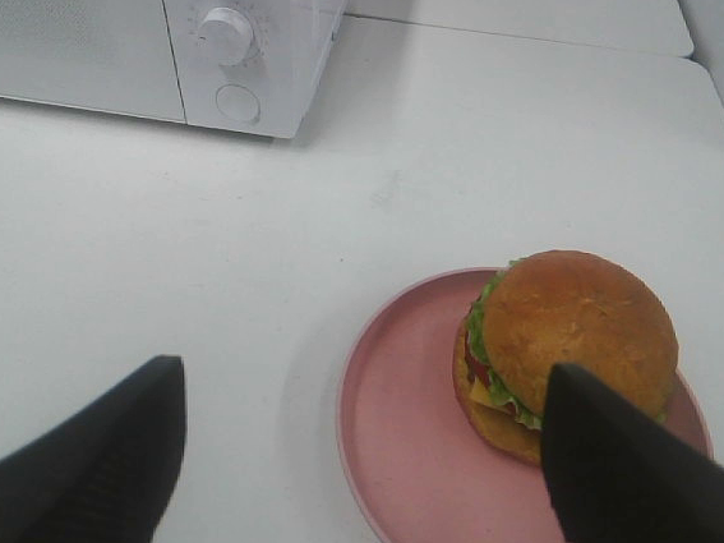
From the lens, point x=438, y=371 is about 39.3 centimeters away.
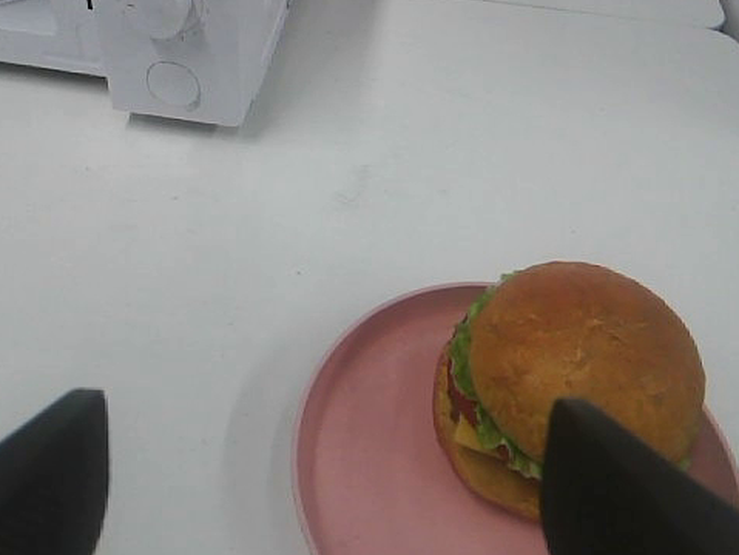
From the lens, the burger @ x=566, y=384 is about 29.4 centimeters away.
